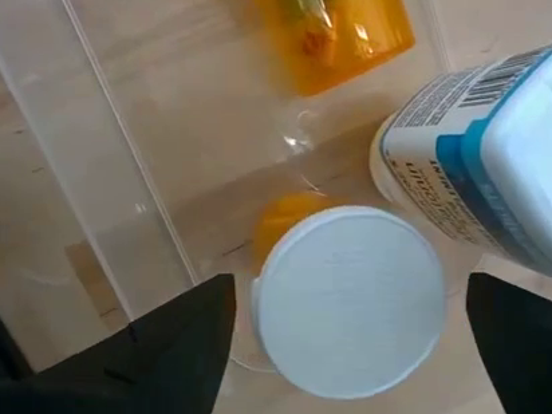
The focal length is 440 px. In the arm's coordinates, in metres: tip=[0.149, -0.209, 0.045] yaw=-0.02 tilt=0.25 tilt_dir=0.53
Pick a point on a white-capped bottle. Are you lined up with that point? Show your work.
White-capped bottle: pixel (349, 296)
Going straight down, the gripper lands at: (354, 288)
Offset right in the picture ≈ -0.003 m
Offset up in the picture ≈ 0.000 m
Picture right, in the arm's axes = (cos(yaw), sin(yaw)) = (cos(-0.02), sin(-0.02)) = (1.000, -0.020)
Picture up, in the arm's axes = (-sin(yaw), cos(yaw)) = (0.020, 1.000)
Move = offset right * picture right + offset up * picture up = -0.003 * (1.000, -0.020) + 0.000 * (0.020, 1.000) = (-0.003, 0.000) m
Goal = tip + move = (0.149, -0.209) + (-0.003, 0.000) = (0.146, -0.209) m
Distance to move = sqrt((-0.003)^2 + 0.000^2) = 0.003 m
Lined up (within 0.02 m)? 0.003 < 0.02, so yes
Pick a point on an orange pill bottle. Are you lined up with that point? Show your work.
Orange pill bottle: pixel (331, 16)
Going straight down, the gripper lands at: (354, 288)
Offset right in the picture ≈ 0.002 m
Offset up in the picture ≈ 0.072 m
Picture right, in the arm's axes = (cos(yaw), sin(yaw)) = (cos(-0.02), sin(-0.02)) = (1.000, -0.020)
Picture up, in the arm's axes = (-sin(yaw), cos(yaw)) = (0.020, 1.000)
Move = offset right * picture right + offset up * picture up = 0.002 * (1.000, -0.020) + 0.072 * (0.020, 1.000) = (0.003, 0.072) m
Goal = tip + move = (0.149, -0.209) + (0.003, 0.072) = (0.152, -0.137) m
Distance to move = sqrt(0.003^2 + 0.072^2) = 0.072 m
Lined up (within 0.02 m)? 0.072 >= 0.02, so no
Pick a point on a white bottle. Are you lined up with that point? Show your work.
White bottle: pixel (545, 156)
Going straight down, the gripper lands at: (354, 288)
Offset right in the picture ≈ 0.032 m
Offset up in the picture ≈ 0.035 m
Picture right, in the arm's axes = (cos(yaw), sin(yaw)) = (cos(-0.02), sin(-0.02)) = (1.000, -0.020)
Picture up, in the arm's axes = (-sin(yaw), cos(yaw)) = (0.020, 1.000)
Move = offset right * picture right + offset up * picture up = 0.032 * (1.000, -0.020) + 0.035 * (0.020, 1.000) = (0.033, 0.034) m
Goal = tip + move = (0.149, -0.209) + (0.033, 0.034) = (0.182, -0.175) m
Distance to move = sqrt(0.033^2 + 0.034^2) = 0.047 m
Lined up (within 0.02 m)? 0.047 >= 0.02, so no
